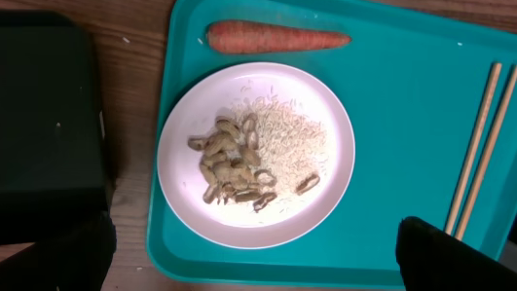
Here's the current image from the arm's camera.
(1) To widen the gap from the carrot seen at [238, 37], which vertical direction should the gripper move in the picture?
Solution: down
(2) Express, in the camera's frame, the shift needed to bring the white plate seen at [248, 81] to the location of the carrot seen at [238, 37]: left/right, up/down, forward/back. [mm] Positive means right and down and forward.
Solution: (-8, -33, -29)
